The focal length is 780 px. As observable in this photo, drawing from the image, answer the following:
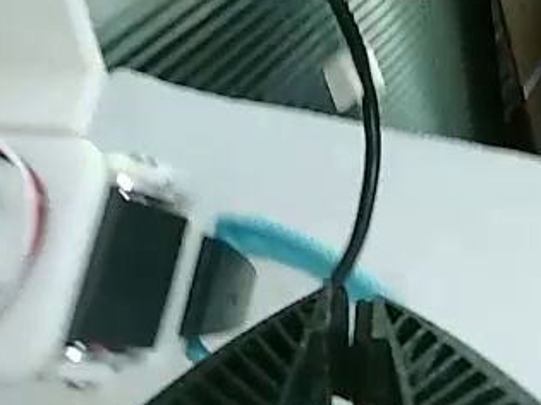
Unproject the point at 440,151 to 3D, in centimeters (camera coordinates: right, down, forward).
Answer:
(11.8, -3.5, 53.3)

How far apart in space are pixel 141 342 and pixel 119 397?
1.047 ft

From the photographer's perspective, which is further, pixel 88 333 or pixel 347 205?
pixel 347 205

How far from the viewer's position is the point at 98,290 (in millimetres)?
150

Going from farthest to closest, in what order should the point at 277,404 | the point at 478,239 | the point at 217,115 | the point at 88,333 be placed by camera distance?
the point at 217,115, the point at 478,239, the point at 88,333, the point at 277,404

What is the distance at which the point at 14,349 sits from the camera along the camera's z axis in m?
0.141

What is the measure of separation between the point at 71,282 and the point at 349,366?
51 millimetres

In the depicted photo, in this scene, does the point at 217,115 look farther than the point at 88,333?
Yes

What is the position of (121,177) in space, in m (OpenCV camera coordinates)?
(-0.028, -0.005, 0.154)

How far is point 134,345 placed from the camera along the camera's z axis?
0.159 metres

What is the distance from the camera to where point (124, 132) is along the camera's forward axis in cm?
65.8

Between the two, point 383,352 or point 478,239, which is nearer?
point 383,352

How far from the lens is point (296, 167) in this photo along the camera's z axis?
56.7cm

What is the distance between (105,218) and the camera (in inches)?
5.93

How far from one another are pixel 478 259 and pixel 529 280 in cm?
3.4

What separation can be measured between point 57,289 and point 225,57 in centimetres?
75.8

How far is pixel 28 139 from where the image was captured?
152mm

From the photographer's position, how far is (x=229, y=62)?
34.89 inches

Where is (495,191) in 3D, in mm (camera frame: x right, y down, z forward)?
(145, -7, 493)

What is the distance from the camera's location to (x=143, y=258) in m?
0.160

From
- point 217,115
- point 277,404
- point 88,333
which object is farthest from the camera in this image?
point 217,115

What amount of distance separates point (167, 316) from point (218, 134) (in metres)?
0.460

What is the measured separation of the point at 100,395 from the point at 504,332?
0.763 ft
